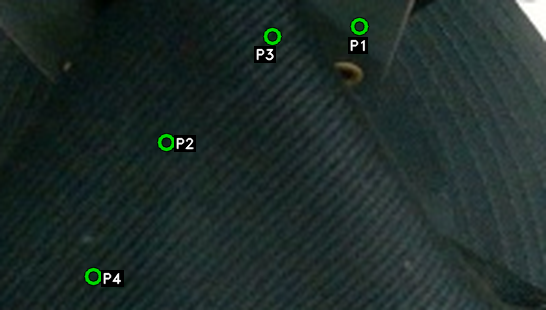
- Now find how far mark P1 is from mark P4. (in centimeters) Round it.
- around 4 cm
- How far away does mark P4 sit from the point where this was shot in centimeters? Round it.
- around 6 cm
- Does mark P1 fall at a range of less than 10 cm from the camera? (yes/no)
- yes
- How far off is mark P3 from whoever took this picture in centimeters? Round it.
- around 7 cm
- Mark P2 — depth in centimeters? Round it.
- around 6 cm
